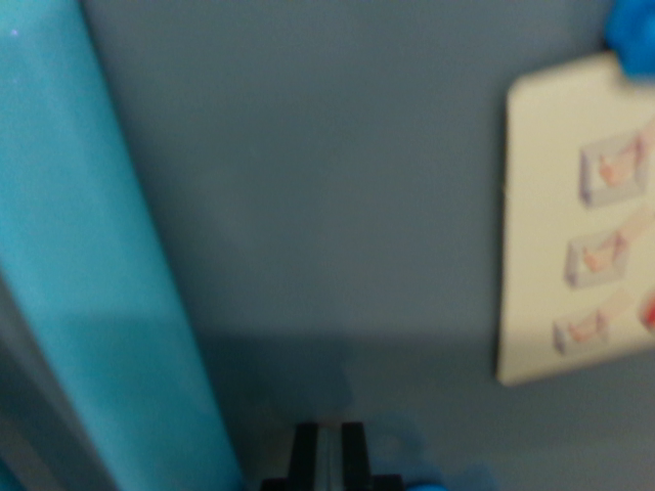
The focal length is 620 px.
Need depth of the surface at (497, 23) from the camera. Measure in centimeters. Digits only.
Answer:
10.5
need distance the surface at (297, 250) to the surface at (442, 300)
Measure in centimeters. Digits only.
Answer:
3.4
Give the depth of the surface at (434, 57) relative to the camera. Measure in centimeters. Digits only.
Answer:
10.6
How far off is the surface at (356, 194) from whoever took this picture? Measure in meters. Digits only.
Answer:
0.119
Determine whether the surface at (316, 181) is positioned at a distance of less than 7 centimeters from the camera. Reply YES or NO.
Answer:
NO
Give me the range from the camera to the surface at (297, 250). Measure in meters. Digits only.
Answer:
0.124
